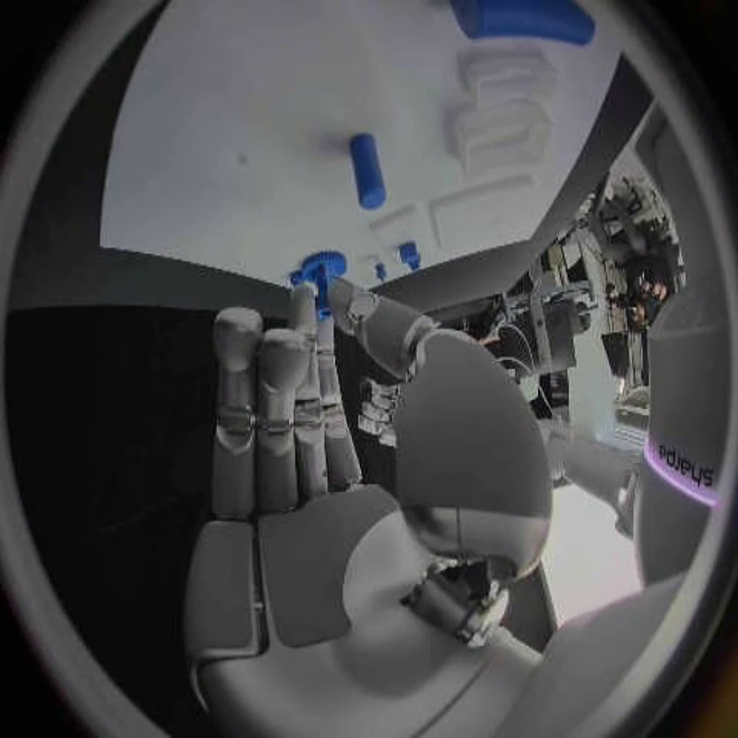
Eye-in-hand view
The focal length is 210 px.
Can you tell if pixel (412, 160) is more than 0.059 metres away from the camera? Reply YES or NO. YES
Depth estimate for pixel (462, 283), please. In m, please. 0.464 metres
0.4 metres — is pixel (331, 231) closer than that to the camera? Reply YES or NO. YES
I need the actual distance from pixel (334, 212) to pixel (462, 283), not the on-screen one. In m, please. 0.401 metres
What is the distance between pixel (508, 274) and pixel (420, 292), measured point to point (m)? 0.237 metres
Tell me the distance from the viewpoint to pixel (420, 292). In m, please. 0.494 metres
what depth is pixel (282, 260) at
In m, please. 0.226 metres
